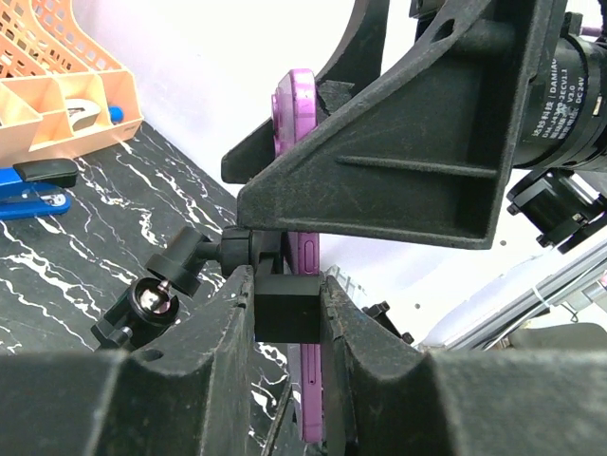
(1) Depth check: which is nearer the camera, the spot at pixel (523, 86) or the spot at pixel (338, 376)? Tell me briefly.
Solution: Closer: the spot at pixel (338, 376)
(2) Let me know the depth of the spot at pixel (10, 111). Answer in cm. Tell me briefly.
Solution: Close to 43.5 centimeters.
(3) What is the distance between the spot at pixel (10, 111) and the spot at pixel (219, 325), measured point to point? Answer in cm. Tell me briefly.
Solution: ~47.8 centimeters
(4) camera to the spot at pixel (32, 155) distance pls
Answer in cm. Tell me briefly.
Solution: Somewhere near 46.4 centimeters.
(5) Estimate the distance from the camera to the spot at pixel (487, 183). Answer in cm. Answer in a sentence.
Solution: It's 12.9 centimeters away.
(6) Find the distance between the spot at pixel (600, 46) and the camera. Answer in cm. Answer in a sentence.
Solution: That's 16.9 centimeters.
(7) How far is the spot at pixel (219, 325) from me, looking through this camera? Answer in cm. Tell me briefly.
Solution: About 9.3 centimeters.
